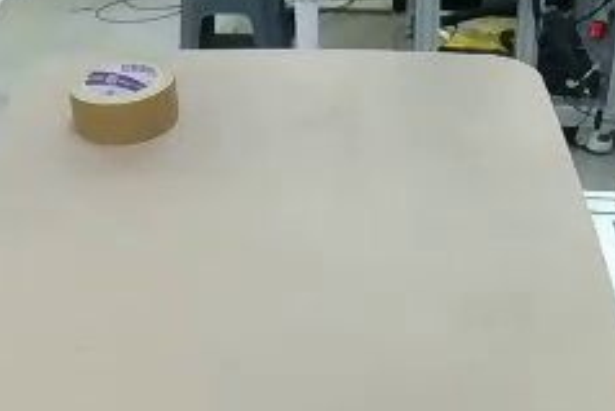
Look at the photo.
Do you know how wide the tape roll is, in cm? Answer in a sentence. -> To fit around the tape roll, the fingers should spread 10.4 cm.
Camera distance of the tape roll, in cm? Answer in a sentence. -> The tape roll is at a depth of 89.6 cm.
